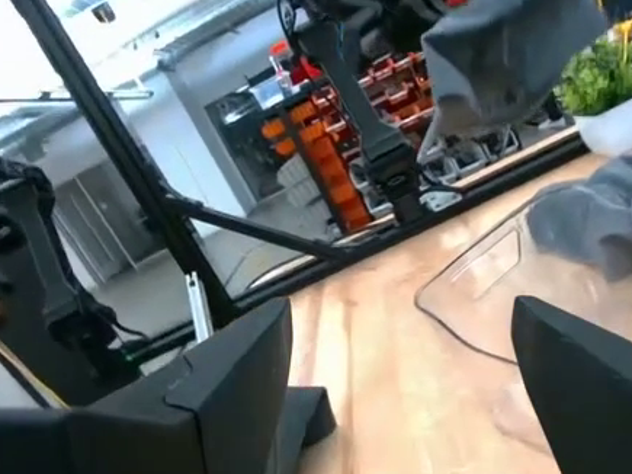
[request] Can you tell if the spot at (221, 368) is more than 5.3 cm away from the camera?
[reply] yes
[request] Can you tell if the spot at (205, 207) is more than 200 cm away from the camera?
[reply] no
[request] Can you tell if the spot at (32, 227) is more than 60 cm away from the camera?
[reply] yes
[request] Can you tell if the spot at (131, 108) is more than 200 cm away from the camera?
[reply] yes
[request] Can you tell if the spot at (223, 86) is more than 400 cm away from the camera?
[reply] yes
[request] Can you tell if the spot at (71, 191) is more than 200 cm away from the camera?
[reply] yes
